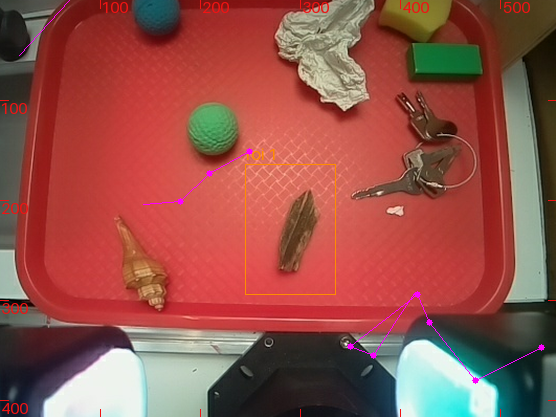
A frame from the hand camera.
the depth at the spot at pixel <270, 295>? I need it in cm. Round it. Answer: 29 centimetres
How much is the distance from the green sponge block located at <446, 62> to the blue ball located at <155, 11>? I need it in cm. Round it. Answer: 27 centimetres
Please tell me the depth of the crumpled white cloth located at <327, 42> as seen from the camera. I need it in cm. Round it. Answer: 30 centimetres
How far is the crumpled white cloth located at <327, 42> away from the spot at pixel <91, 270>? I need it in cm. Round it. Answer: 29 centimetres
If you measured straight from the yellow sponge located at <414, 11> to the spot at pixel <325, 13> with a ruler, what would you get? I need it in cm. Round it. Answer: 8 centimetres
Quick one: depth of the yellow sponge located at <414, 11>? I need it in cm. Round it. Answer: 31 centimetres
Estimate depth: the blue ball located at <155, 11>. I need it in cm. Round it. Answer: 30 centimetres
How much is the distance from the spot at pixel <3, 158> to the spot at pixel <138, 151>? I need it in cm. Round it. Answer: 15 centimetres
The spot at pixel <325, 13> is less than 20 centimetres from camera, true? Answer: No
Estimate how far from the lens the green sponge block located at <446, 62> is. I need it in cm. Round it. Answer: 32 centimetres
